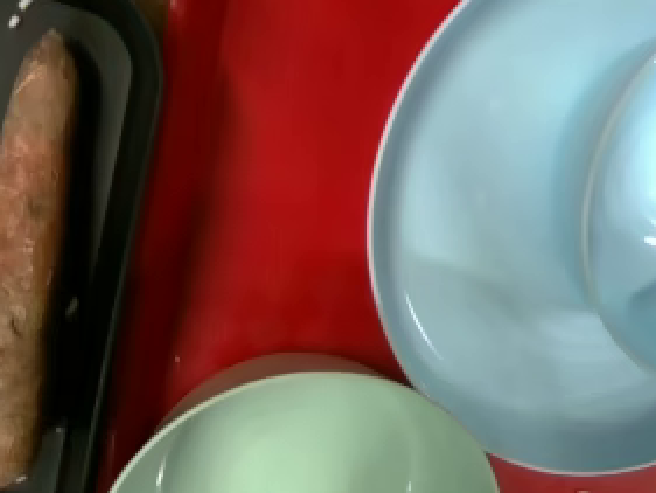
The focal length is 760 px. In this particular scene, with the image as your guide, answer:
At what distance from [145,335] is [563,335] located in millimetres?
141

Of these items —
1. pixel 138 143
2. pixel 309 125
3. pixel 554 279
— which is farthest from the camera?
pixel 554 279

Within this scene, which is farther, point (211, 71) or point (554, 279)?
point (554, 279)

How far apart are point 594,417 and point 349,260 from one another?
11.1 cm

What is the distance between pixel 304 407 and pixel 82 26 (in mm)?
132

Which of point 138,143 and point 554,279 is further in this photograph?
point 554,279

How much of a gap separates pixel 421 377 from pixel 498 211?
0.060 m

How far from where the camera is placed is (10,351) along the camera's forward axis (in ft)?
0.685

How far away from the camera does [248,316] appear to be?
0.799 ft

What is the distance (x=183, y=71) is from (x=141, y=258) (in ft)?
0.173

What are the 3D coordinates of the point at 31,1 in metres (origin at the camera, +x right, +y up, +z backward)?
(-0.078, 0.065, -0.214)

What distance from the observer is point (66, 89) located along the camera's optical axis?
0.208 m

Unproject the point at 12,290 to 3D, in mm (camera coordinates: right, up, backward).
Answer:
(-81, -12, -208)

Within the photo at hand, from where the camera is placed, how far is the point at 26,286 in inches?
8.23

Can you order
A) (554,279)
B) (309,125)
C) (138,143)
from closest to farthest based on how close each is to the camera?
(138,143) → (309,125) → (554,279)

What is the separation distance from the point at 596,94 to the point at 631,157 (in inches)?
0.99

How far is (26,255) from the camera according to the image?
0.684 ft

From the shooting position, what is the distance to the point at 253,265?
0.788 ft

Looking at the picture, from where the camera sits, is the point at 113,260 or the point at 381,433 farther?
the point at 381,433

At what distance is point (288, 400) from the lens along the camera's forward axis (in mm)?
250

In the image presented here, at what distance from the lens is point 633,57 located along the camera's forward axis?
0.242 m

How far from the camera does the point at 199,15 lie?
0.213m

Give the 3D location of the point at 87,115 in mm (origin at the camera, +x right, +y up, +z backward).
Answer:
(-66, 36, -221)
